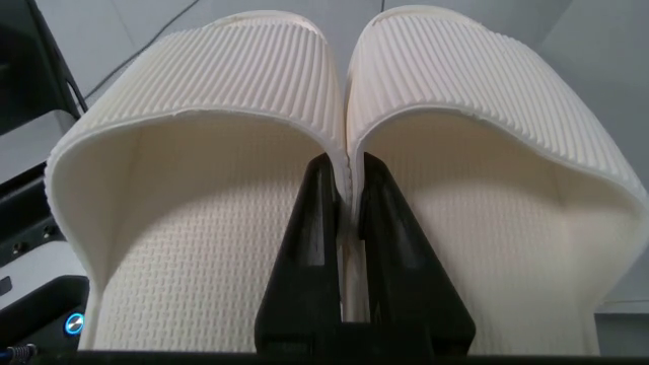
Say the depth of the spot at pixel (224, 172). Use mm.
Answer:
149
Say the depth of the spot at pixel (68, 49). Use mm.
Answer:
885
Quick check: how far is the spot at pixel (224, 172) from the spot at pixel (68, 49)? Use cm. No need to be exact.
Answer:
104
